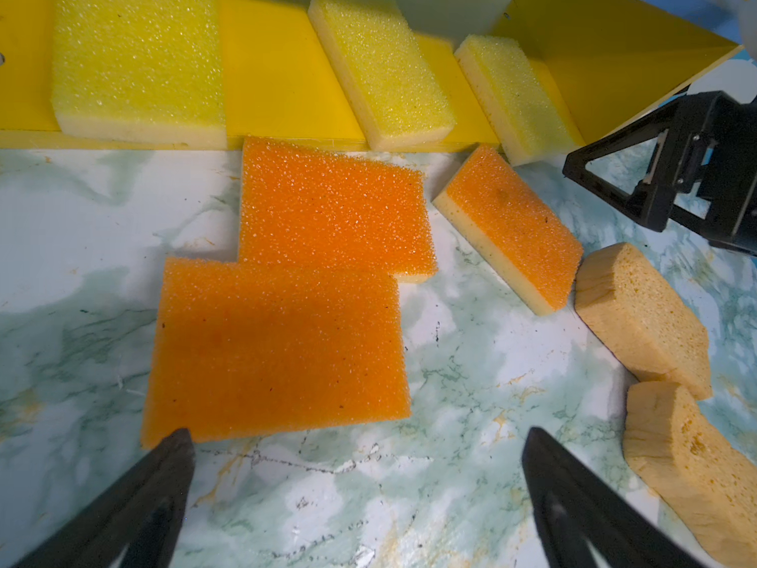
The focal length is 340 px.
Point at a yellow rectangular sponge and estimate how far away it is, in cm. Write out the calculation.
Pixel: (679, 454)
Edges: (673, 509), (738, 450)
Apparent size = sqrt((738 - 673)^2 + (509 - 450)^2) = 88 px
Real size ≈ 6.3 cm
Depth = focal length * real size / apparent size = 340 * 6.3 / 88 = 24.3 cm
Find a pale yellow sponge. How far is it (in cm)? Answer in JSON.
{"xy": [136, 78], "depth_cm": 15.6}
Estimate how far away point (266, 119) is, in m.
0.208
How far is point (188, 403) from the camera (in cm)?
13.6
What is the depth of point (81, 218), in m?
0.157
